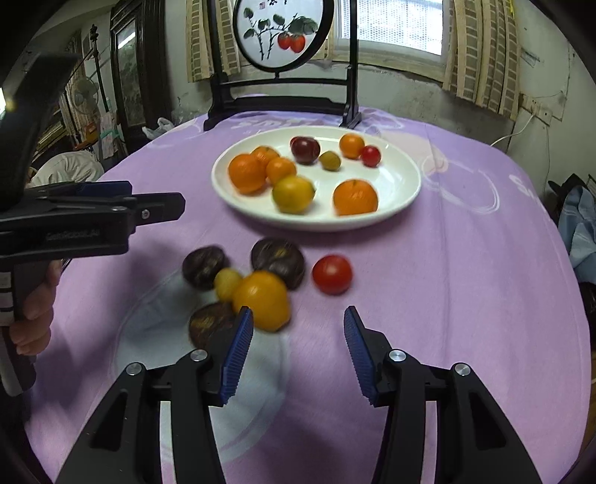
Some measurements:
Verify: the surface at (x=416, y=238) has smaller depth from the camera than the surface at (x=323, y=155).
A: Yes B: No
A
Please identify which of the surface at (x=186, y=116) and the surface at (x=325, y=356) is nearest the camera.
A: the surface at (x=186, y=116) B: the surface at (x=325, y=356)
B
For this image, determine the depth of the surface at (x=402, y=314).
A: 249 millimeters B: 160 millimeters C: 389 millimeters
B
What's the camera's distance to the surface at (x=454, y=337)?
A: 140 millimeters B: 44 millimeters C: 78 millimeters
A
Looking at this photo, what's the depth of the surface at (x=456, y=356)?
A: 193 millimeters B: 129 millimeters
B
